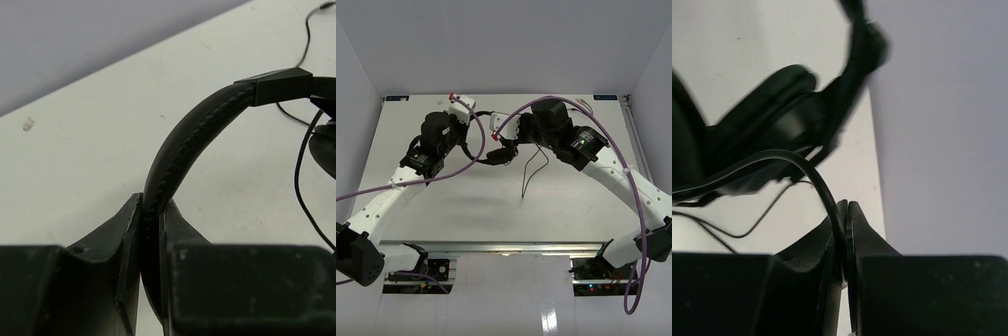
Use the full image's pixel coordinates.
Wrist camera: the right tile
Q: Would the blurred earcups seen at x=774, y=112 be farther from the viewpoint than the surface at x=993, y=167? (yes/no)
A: no
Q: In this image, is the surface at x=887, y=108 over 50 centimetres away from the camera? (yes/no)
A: yes
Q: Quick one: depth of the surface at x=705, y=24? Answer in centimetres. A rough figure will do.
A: 40 centimetres
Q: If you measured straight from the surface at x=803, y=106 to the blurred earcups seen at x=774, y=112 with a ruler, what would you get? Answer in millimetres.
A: 17 millimetres
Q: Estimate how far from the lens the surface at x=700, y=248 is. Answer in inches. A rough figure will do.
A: 16 inches
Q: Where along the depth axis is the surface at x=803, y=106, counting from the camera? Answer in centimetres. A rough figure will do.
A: 16 centimetres
